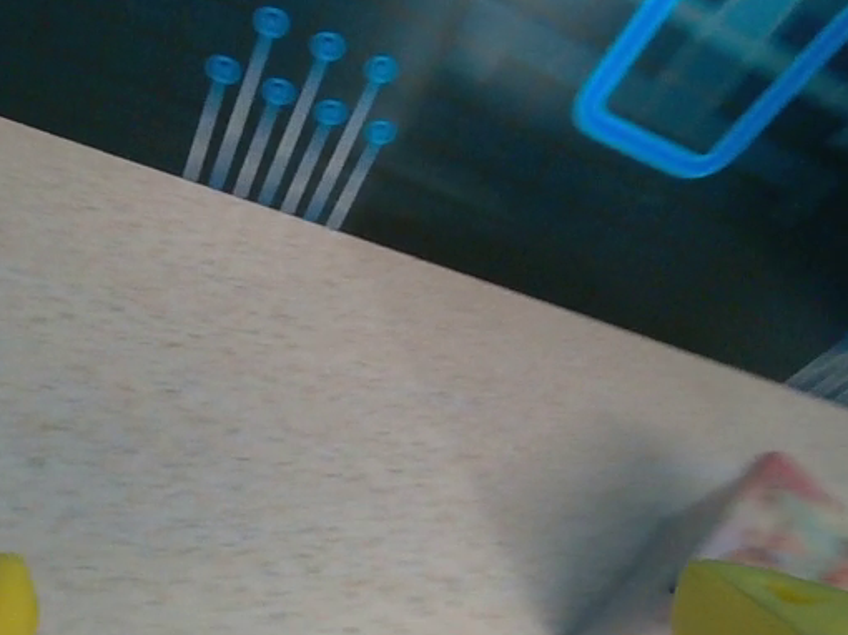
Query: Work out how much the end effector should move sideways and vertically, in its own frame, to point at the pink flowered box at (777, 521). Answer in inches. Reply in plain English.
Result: To center the pink flowered box at (777, 521) on the tool axis, the gripper moves 8.8 in to the right and 6.3 in down.
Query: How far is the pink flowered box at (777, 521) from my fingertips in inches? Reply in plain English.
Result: The Euclidean distance from the gripper fingertips to the pink flowered box at (777, 521) is 13.3 in.
